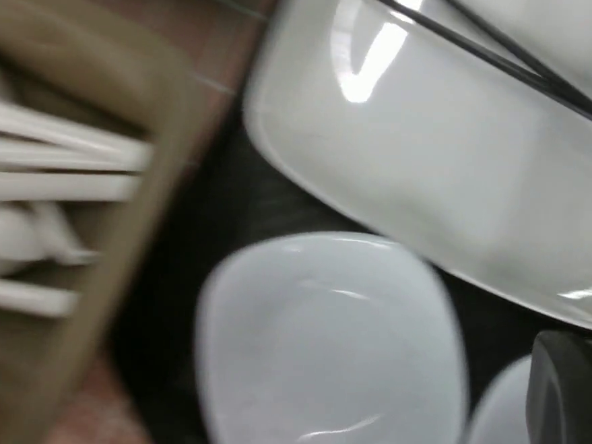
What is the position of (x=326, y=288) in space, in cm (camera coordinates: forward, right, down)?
(32.0, 1.6, 3.5)

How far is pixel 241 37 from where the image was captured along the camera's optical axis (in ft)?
1.14

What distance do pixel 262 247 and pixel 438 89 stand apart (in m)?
0.13

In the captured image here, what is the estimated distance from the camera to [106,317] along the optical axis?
0.835ft

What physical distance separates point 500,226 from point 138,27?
0.20m

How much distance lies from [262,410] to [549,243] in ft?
0.57

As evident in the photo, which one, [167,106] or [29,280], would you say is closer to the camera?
[167,106]

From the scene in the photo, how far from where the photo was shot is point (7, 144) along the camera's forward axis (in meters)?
0.32

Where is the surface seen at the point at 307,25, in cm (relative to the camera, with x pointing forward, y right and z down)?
(33.4, 0.6, -10.7)

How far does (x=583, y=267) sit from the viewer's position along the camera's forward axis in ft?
1.01

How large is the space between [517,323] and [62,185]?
25.0 cm

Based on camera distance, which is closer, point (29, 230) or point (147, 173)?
point (147, 173)

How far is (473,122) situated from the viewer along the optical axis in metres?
0.32

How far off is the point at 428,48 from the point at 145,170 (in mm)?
171

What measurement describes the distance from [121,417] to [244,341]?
80 mm

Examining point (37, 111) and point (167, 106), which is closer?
point (167, 106)

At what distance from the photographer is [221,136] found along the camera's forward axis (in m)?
0.34

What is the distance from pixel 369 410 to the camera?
1.021 feet

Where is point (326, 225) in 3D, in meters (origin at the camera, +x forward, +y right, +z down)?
(0.329, 0.017, 0.002)

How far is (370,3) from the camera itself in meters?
0.34

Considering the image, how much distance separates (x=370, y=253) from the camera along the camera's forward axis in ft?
1.01
